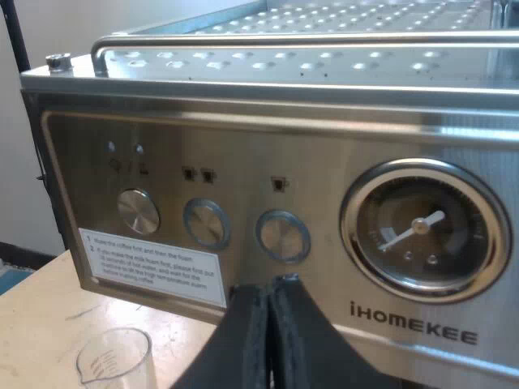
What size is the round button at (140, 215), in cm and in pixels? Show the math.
True span ≈ 1.9 cm
Edges: (125, 190), (151, 233)
Span in the image = √((151 − 125)² + (233 − 190)²) = 50 px
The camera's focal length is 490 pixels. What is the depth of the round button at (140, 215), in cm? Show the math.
Distance from the camera = focal length × true span / span in the image = 490 × 1.9 / 50 = 18.6 cm
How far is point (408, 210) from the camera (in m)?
0.145
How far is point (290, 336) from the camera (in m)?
0.089
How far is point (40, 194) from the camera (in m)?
1.734
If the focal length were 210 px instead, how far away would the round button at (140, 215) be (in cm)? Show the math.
Distance from the camera = focal length × true span / span in the image = 210 × 1.9 / 50 = 8.0 cm
